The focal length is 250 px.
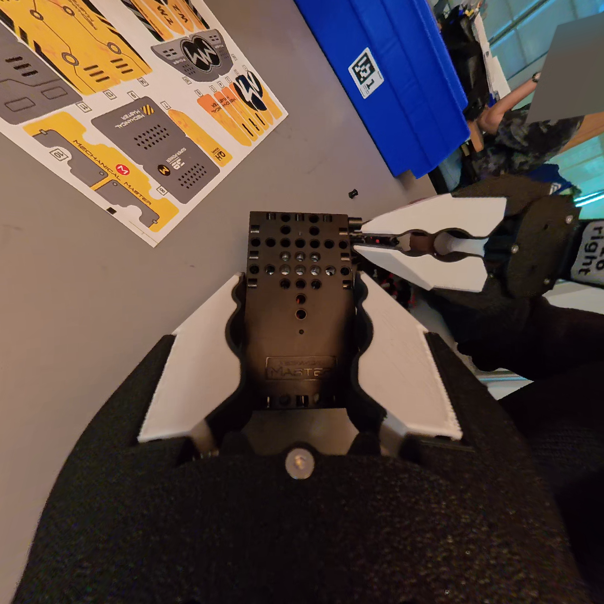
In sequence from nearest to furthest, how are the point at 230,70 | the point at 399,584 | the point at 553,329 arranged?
the point at 399,584, the point at 230,70, the point at 553,329

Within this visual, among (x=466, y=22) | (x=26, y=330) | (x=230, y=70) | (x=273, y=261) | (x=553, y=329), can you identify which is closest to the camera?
(x=26, y=330)

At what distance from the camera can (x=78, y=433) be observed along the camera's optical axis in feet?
0.296

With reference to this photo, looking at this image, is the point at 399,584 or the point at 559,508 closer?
the point at 399,584

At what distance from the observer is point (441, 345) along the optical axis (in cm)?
8.7

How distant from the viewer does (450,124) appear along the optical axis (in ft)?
1.045

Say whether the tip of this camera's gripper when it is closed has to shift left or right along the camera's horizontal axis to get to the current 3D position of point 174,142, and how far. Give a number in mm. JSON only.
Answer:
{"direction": "left", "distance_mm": 74}

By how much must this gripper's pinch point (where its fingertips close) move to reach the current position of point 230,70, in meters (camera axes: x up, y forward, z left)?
(0.164, 0.042, 0.055)

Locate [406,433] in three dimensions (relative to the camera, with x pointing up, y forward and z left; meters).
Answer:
(-0.032, 0.062, -0.025)

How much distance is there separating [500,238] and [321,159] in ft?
0.567

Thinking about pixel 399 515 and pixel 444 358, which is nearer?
pixel 399 515

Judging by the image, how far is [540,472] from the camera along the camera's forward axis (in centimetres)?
21.6

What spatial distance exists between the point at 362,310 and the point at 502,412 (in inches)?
2.08

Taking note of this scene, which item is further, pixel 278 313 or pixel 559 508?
pixel 559 508

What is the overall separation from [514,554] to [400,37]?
42.4 cm

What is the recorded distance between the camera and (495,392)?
1.272m

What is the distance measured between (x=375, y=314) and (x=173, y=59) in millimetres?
203

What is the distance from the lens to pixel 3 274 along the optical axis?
8.8 cm

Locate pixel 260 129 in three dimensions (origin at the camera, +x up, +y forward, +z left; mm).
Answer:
(137, 202, 33)

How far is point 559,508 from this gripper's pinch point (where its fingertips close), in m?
0.270

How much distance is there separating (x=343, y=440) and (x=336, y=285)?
0.375 feet

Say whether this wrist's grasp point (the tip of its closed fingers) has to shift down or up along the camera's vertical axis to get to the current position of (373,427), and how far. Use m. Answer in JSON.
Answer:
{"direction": "down", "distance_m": 0.049}

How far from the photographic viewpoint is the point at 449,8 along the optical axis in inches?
145.21

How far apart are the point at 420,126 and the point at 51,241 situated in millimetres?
402

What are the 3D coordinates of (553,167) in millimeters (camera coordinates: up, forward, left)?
(895, 1691, -1681)

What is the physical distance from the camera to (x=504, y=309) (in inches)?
12.70

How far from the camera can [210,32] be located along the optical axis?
0.190m
